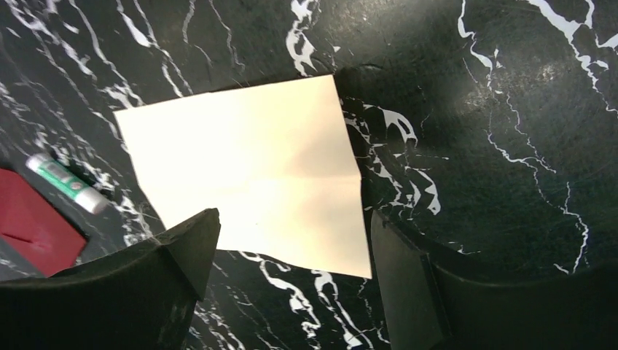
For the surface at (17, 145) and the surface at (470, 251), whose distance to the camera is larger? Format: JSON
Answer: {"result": "surface at (17, 145)"}
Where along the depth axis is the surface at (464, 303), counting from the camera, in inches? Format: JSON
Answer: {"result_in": 2.5}
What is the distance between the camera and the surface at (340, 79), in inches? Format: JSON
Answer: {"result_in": 7.6}
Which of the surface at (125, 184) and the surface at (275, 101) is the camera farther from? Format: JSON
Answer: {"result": "surface at (125, 184)"}
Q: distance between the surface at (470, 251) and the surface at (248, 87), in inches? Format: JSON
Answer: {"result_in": 7.5}
